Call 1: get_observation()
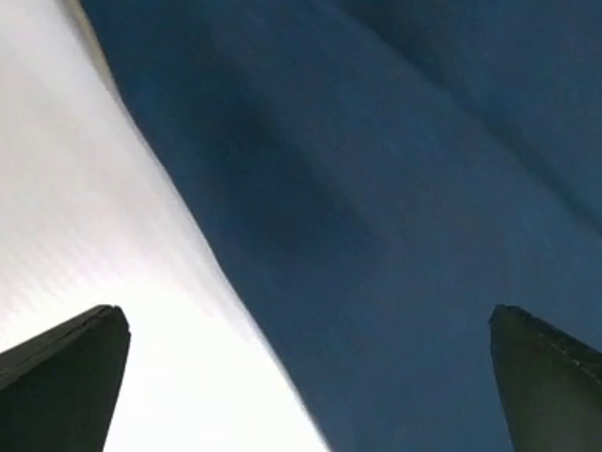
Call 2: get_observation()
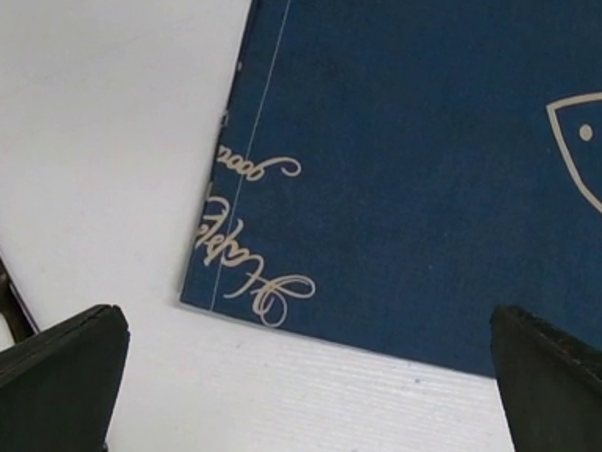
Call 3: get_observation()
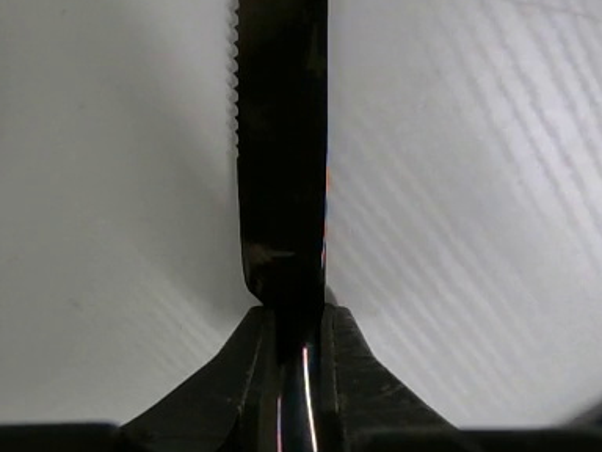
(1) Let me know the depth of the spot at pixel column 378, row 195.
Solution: 13.4 cm
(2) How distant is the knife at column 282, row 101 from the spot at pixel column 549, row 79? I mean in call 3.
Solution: 5.5 cm
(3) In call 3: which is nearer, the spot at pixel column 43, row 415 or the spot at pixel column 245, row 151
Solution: the spot at pixel column 245, row 151
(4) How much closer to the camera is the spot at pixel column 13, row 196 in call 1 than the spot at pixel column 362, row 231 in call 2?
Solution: 16.9 cm
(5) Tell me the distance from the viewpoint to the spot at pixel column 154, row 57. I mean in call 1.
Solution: 19.6 cm
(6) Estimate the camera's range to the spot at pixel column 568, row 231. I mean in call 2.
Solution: 39.3 cm
